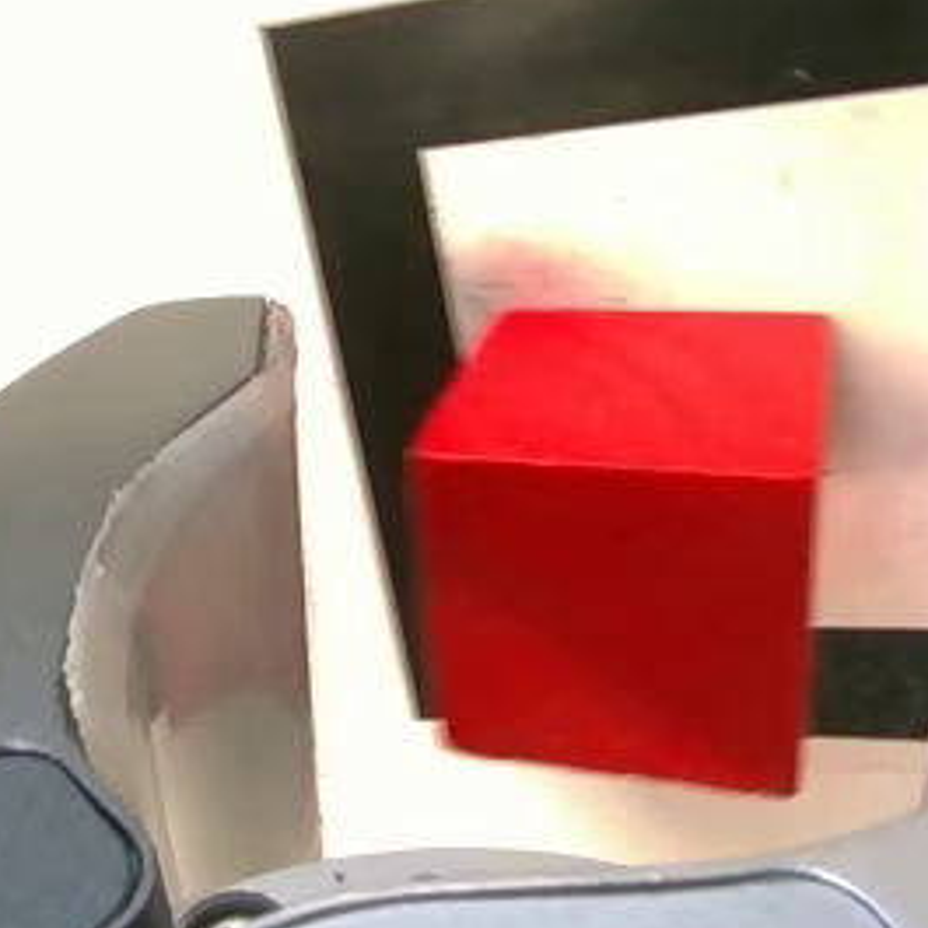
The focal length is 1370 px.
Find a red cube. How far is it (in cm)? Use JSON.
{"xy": [614, 471], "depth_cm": 13.7}
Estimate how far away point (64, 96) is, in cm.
18.3
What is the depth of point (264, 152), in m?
0.177
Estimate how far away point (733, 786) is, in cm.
14.8
